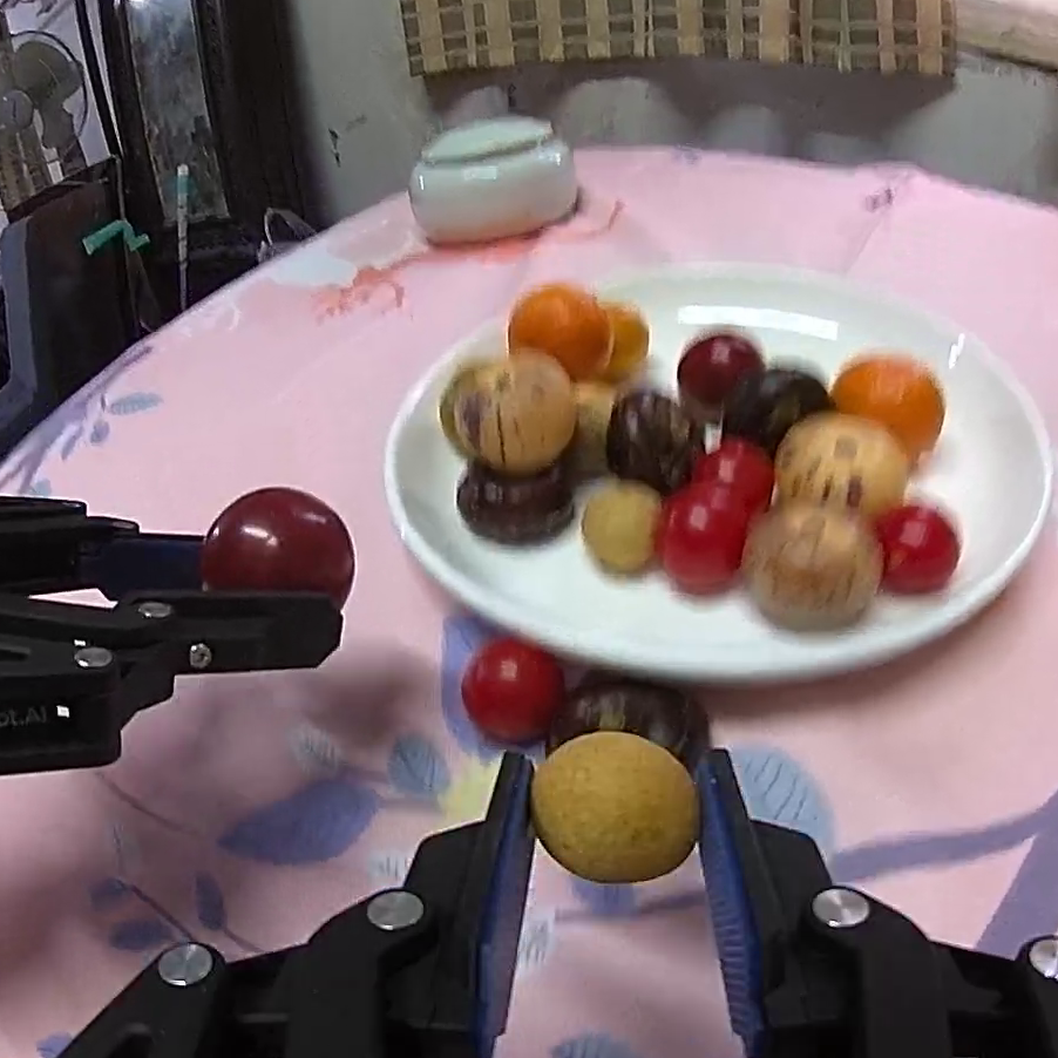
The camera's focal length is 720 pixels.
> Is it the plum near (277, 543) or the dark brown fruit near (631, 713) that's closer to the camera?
Should be the plum.
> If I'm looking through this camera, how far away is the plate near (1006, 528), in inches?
The plate near (1006, 528) sits about 8.6 inches away.
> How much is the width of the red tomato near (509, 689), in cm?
It measures about 2.9 centimetres.
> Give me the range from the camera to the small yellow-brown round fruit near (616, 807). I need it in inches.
Close to 4.3 inches.
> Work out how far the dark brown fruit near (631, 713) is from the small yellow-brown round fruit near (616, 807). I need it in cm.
About 8.2 centimetres apart.
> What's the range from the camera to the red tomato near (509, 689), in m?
I'd say 0.195 metres.
